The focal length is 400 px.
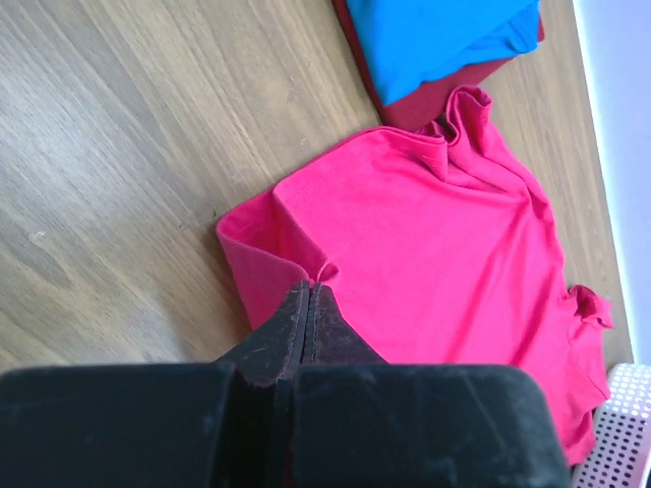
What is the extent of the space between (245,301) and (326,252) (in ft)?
0.23

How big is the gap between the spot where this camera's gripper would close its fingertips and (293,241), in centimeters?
7.5

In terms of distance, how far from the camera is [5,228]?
16.1 centimetres

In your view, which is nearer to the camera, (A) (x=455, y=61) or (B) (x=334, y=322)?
(B) (x=334, y=322)

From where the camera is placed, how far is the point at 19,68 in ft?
0.52

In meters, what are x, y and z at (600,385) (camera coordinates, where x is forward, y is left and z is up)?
(0.582, -0.403, -0.201)

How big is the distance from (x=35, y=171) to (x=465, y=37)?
285 millimetres

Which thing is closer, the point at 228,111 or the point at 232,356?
the point at 232,356

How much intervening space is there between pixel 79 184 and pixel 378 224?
18.7cm

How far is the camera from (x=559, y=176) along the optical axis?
19.15 inches

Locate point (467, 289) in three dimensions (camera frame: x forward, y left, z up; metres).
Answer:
(0.367, -0.129, -0.036)

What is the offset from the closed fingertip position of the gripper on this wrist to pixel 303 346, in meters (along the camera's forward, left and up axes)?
(-0.061, 0.000, -0.005)

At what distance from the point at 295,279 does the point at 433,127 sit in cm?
19.1

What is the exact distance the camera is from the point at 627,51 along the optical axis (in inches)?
19.18

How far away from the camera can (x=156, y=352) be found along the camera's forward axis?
0.20 m

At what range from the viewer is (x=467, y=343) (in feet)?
1.21

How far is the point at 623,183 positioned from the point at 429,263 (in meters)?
0.45

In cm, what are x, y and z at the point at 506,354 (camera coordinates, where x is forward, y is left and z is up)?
(42.6, -19.2, -11.3)

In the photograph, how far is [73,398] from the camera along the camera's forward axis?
0.03 meters

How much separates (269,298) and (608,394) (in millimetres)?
639

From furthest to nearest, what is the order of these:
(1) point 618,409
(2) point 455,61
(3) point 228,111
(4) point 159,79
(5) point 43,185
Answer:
(1) point 618,409
(2) point 455,61
(3) point 228,111
(4) point 159,79
(5) point 43,185

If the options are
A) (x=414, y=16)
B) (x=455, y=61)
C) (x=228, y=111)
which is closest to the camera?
(x=228, y=111)

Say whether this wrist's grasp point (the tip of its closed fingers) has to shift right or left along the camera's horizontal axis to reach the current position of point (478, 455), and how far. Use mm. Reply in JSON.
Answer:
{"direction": "right", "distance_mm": 17}

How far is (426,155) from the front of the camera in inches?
11.21

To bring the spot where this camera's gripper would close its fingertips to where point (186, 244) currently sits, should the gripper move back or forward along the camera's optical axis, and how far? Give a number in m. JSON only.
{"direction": "forward", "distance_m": 0.058}

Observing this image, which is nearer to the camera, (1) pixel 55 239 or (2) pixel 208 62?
(1) pixel 55 239

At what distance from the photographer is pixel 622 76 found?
0.51m
